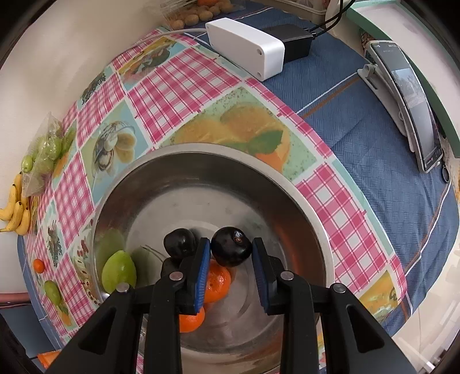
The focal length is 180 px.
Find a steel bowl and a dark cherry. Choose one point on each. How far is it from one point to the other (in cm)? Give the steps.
Steel bowl: pixel (218, 161), depth ≈ 13.2 cm
Dark cherry: pixel (231, 249), depth ≈ 11.4 cm
Offset in the image plane ≈ 6.3 cm
Depth offset = 13.2 - 11.4 = 1.8 cm
Straight-line distance = √(offset in the image plane² + depth offset²) = √(6.3² + 1.8²) = 6.6 cm
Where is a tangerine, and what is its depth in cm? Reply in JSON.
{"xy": [215, 280], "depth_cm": 12.0}
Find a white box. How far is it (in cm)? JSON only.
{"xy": [247, 47], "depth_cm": 13.2}
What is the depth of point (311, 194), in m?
0.140
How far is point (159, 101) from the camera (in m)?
0.185
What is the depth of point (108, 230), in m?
0.155
